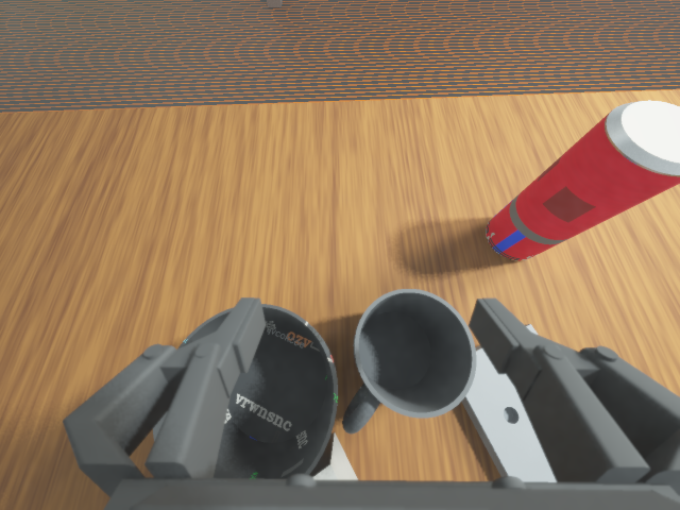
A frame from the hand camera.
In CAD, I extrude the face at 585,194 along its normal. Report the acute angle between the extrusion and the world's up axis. 90°
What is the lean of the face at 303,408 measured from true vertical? 90°
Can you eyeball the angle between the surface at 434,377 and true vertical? 4°
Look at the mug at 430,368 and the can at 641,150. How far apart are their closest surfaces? 0.104 m
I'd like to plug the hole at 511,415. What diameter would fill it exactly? 0.011 m
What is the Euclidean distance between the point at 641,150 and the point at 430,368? 0.186 m
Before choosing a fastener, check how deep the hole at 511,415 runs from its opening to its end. 0.007 m
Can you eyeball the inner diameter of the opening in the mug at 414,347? 0.069 m
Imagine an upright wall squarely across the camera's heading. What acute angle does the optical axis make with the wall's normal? 68°
